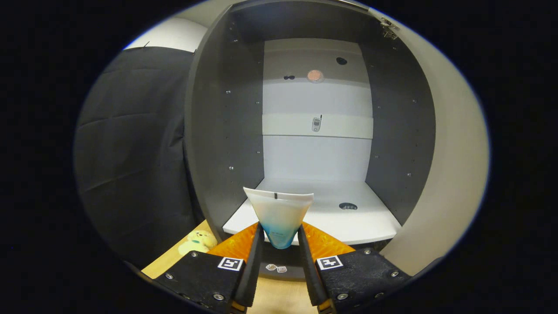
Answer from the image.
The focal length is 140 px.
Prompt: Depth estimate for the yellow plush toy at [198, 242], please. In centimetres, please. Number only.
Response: 36.4

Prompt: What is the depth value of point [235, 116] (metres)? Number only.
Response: 0.260

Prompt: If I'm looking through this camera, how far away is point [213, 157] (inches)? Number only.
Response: 8.1

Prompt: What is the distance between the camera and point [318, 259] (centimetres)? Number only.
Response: 6.6

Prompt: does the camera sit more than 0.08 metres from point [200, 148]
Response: Yes.

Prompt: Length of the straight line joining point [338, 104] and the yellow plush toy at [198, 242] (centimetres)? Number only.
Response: 69.9

